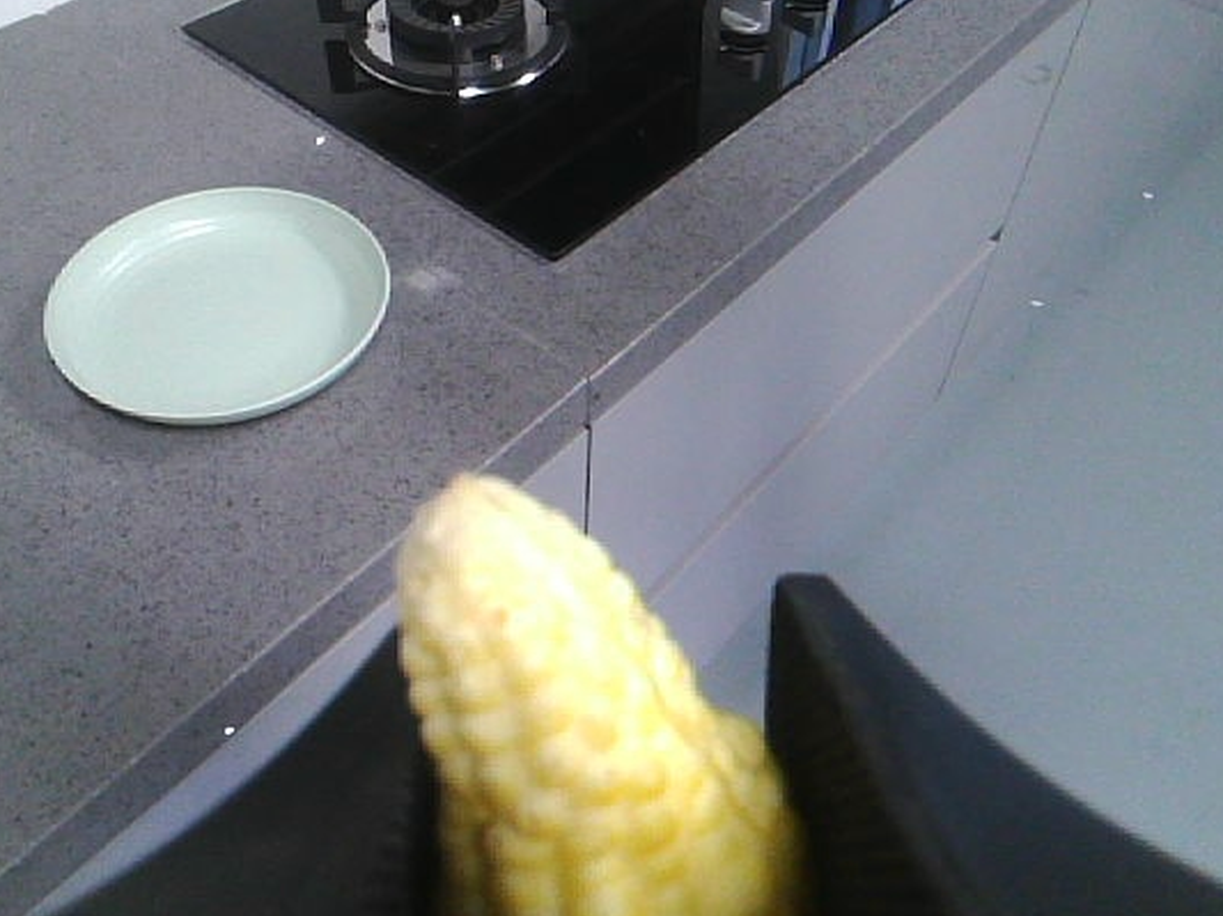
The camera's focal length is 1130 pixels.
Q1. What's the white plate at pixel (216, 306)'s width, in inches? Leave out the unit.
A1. 7.7

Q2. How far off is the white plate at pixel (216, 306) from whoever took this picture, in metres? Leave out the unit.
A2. 0.705

